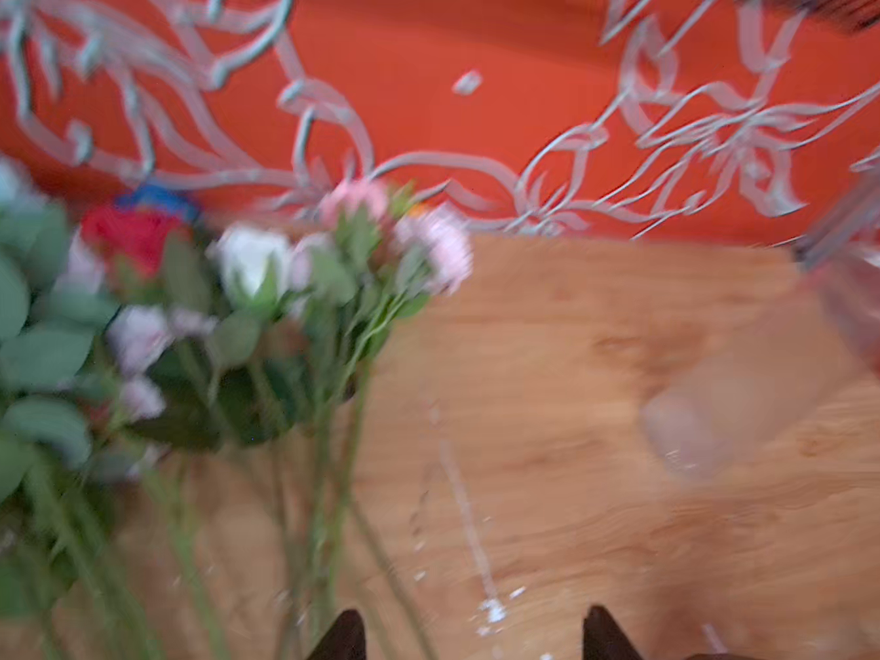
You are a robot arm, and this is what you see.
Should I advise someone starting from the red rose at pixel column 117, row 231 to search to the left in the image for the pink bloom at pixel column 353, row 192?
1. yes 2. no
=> 2
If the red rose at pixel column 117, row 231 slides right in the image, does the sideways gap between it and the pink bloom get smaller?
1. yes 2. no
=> 1
